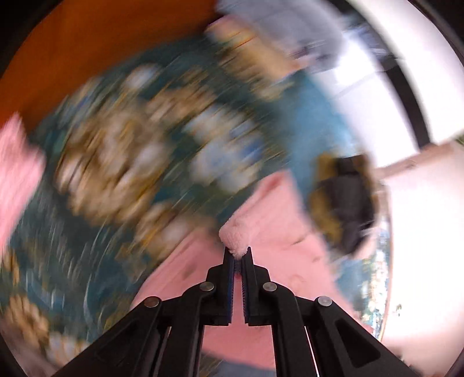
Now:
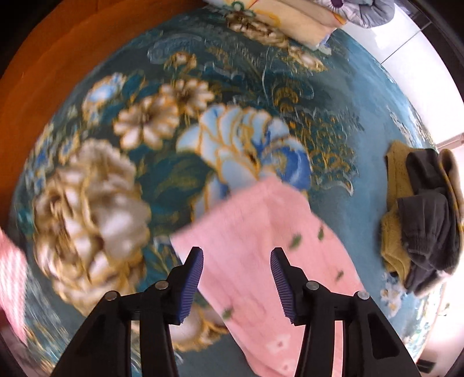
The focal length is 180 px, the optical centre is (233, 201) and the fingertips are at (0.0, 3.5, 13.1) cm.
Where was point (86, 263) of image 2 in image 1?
[112, 180]
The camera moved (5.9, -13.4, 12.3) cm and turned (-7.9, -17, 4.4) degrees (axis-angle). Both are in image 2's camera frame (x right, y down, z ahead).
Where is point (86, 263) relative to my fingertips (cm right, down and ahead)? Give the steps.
Match in image 1: (112, 180)
Lens distortion: too large to triangulate
Estimated depth ≈ 15.3 cm
Right of the camera ≈ -17.9 cm
Down from the camera ≈ 7.4 cm
From the fingertips = (right, down, depth) - fingertips = (-17.9, 7.4, 15.3) - (0.0, 3.5, 13.1) = (-17.9, 3.9, 2.2) cm
Between the fingers? no
